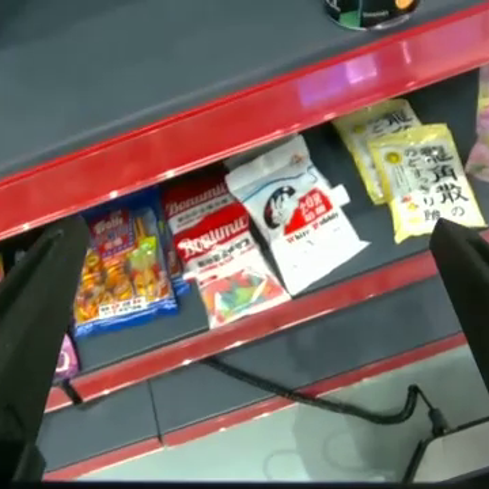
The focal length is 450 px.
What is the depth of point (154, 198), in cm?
75.6
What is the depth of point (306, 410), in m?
1.04
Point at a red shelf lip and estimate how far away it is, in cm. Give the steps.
Location: (427, 53)
Edges: (204, 105), (224, 157)
Size in pixels = √((224 - 204)² + (157 - 105)²) = 56 px
Actual size ≈ 3.9 cm
Distance from the camera = focal length × actual size / size in pixels = 450 × 3.9 / 56 = 31.3 cm
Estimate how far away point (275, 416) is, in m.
1.04
